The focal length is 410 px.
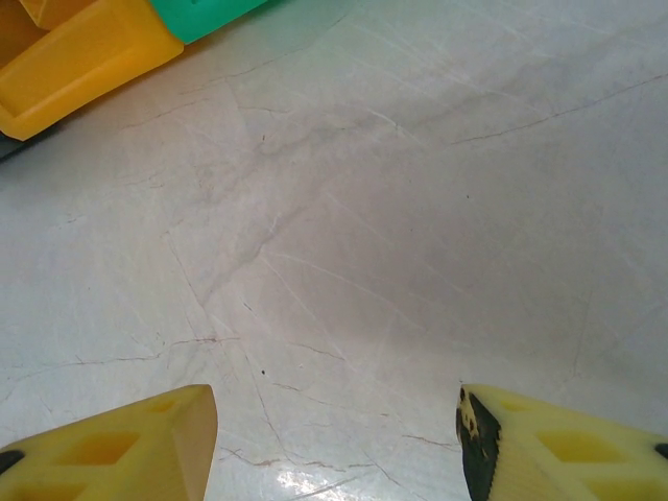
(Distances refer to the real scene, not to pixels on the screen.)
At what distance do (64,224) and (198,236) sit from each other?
10.9cm

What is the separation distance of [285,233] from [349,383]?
6.2 centimetres

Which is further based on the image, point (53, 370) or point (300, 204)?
point (53, 370)

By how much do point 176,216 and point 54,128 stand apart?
12.7 cm

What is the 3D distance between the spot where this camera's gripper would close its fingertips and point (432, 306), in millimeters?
55

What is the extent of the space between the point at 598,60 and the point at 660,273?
63mm

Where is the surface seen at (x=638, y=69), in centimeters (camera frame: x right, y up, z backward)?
(8.5, 5.0, -11.2)

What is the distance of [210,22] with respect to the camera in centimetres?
15.2

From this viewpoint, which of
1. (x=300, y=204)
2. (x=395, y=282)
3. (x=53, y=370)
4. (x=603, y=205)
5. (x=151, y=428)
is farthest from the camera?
(x=53, y=370)

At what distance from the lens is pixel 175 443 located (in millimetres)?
72

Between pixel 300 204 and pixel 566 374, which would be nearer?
pixel 566 374

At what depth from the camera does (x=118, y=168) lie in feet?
0.712

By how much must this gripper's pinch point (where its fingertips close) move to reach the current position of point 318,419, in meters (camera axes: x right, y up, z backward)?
(-0.005, -0.026, -0.057)

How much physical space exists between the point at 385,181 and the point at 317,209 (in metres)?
0.029

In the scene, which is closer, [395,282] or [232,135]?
[395,282]

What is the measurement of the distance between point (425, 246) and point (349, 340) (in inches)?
1.69

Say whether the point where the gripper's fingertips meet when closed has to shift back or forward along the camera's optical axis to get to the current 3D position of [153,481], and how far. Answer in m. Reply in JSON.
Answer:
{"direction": "back", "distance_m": 0.029}

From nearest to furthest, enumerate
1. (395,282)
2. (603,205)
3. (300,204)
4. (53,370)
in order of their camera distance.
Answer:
(603,205) → (395,282) → (300,204) → (53,370)

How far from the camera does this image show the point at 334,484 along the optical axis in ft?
0.475

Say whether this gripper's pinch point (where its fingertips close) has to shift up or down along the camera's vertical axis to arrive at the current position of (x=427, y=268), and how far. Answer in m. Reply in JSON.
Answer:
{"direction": "up", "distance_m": 0.030}

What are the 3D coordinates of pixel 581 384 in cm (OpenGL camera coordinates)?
(7.0, -3.7, -11.3)

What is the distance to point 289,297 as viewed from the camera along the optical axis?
0.160m

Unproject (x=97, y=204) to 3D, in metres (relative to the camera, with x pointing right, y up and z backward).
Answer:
(-0.127, 0.026, -0.224)

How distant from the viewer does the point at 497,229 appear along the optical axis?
12.6 cm

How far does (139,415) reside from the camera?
2.93 inches

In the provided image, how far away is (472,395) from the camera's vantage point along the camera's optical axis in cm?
8.3

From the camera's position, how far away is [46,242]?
244 mm
